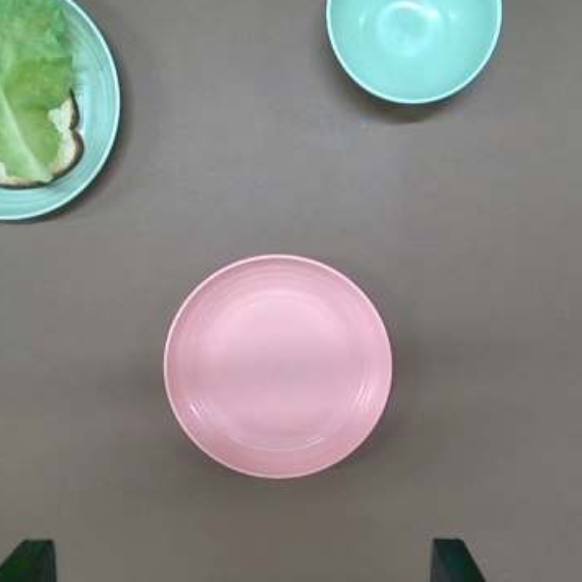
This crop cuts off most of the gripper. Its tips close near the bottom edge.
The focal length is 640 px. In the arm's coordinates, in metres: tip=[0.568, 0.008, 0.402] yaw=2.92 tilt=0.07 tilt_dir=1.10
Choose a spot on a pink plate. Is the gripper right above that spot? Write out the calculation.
Pink plate: pixel (277, 368)
Spot straight below the gripper: (282, 310)
Gap right in the picture ~ -0.006 m
Gap up in the picture ~ -0.053 m
Picture right, in the arm's axes = (cos(yaw), sin(yaw)) = (cos(2.92), sin(2.92)) = (-0.976, 0.220)
Picture up, in the arm's axes = (-sin(yaw), cos(yaw)) = (-0.220, -0.976)
Move = gap right * picture right + gap up * picture up = -0.006 * (-0.976, 0.220) + (-0.053) * (-0.220, -0.976) = (0.018, 0.050) m
Goal = tip + move = (0.568, 0.008) + (0.018, 0.050) = (0.586, 0.058) m
Length of the move = sqrt(0.018**2 + 0.050**2) = 0.053 m
Lined up (within 0.02 m)? 0.053 >= 0.02, so no
